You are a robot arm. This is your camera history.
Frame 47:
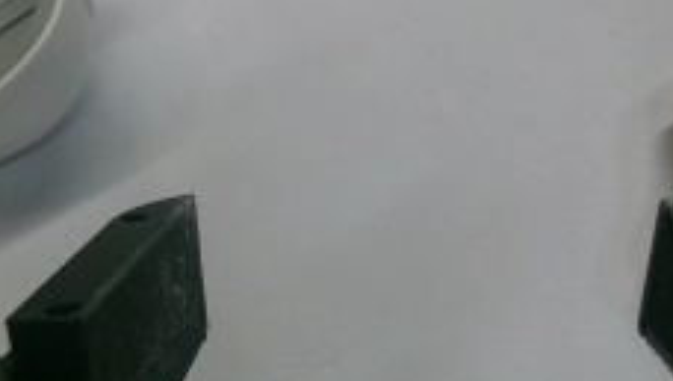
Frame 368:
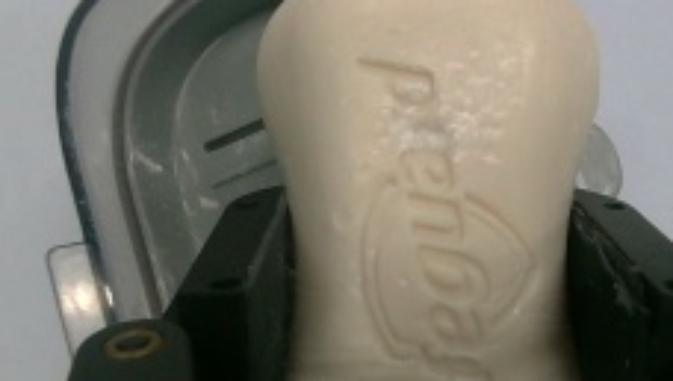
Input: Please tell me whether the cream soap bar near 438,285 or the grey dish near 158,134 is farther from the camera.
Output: The grey dish.
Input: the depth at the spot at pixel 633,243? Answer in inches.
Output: Roughly 3.1 inches.
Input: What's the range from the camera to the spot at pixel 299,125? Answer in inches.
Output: Roughly 3.4 inches.
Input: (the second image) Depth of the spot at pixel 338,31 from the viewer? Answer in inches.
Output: Roughly 3.3 inches.
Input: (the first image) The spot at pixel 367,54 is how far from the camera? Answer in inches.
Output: Roughly 9.5 inches.
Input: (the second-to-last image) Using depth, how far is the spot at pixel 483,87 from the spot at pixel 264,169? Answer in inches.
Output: Roughly 3.4 inches.
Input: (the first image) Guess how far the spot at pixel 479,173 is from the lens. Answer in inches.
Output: Roughly 8.5 inches.
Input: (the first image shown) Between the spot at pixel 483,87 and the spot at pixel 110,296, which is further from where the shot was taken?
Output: The spot at pixel 483,87.
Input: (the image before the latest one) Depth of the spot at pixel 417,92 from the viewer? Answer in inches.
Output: Roughly 9.2 inches.
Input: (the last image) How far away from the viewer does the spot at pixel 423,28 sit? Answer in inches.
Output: Roughly 3.3 inches.
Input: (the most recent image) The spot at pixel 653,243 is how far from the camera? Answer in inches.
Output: Roughly 3.1 inches.
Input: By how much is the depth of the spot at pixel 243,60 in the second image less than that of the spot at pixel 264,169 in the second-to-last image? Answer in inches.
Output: 2.9 inches.
